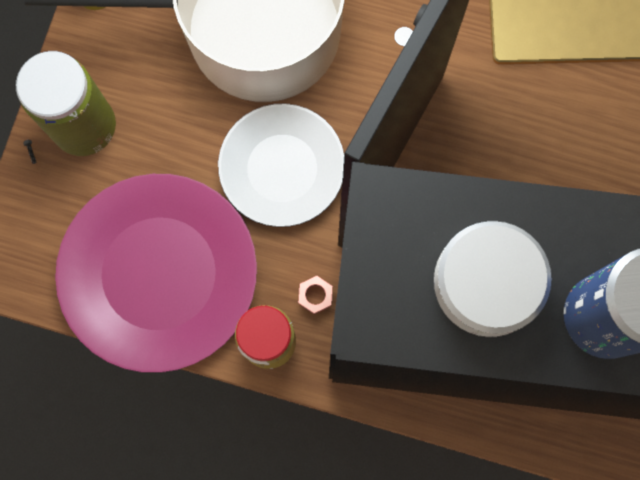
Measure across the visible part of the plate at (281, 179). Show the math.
Physical size: about 15.2 cm
Opposite edges: (281, 104), (281, 225)
Apparent size = 225 - 104 = 121 px
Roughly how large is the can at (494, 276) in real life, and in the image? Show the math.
Physical size: about 8.7 cm
Opposite edges: (451, 320), (533, 238)
Apparent size = sqrt((533 - 451)^2 + (320 - 238)^2) = 116 px
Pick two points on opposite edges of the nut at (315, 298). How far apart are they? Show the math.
Physical size: about 4.3 cm
Opposite edges: (315, 277), (315, 313)
Apparent size = 313 - 277 = 36 px
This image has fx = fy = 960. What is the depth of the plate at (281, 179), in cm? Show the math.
Distance = focal length * physical size / apparent size = 960 * 15.2 / 121 = 120.6 cm
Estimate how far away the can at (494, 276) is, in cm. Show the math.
Distance = focal length * physical size / apparent size = 960 * 8.7 / 116 = 72.0 cm
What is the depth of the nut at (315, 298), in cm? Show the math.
Distance = focal length * physical size / apparent size = 960 * 4.3 / 36 = 114.7 cm
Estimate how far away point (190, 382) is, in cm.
186.6
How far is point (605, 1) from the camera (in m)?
1.22
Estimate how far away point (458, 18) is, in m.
0.97
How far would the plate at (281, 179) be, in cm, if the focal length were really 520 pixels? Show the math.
Distance = focal length * physical size / apparent size = 520 * 15.2 / 121 = 65.3 cm
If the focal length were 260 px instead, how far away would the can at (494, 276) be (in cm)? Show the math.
Distance = focal length * physical size / apparent size = 260 * 8.7 / 116 = 19.5 cm
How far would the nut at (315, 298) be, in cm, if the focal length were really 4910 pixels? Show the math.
Distance = focal length * physical size / apparent size = 4910 * 4.3 / 36 = 586.5 cm
